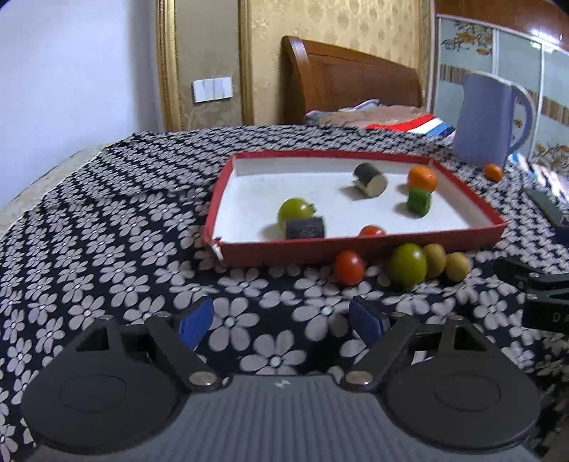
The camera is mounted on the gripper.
- Splitting the image down the middle, would the left piece hold more or less of the small orange at pixel (421,177) than the right piece?
A: more
B: less
- B: less
- Cutting a strip off one side of this photo to lose the small orange at pixel (421,177) but keep the green tomato at pixel (295,207), which side should I cut, left or right?
A: left
B: right
- B: right
- Suppose the lens is sharp at the distance of the red tomato at pixel (348,265). Is the small orange at pixel (421,177) blurry from being behind the focus or in front of the focus?
A: in front of the focus
B: behind the focus
- B: behind the focus
